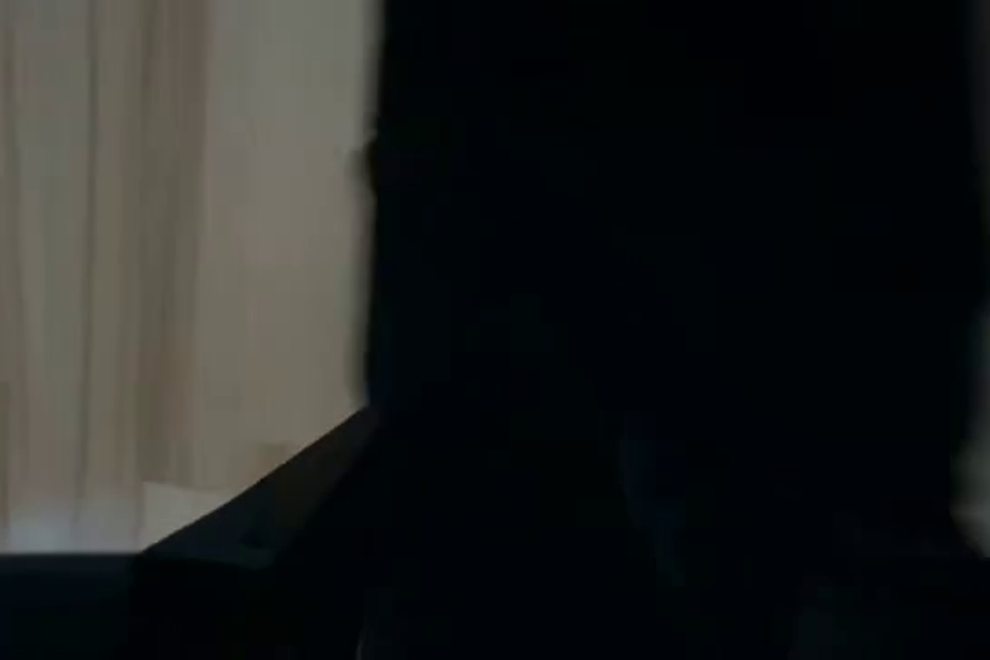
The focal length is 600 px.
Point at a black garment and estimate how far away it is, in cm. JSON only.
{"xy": [681, 237], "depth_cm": 16.8}
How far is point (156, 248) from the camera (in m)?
0.222
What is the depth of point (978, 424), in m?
0.161
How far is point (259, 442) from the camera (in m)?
0.220
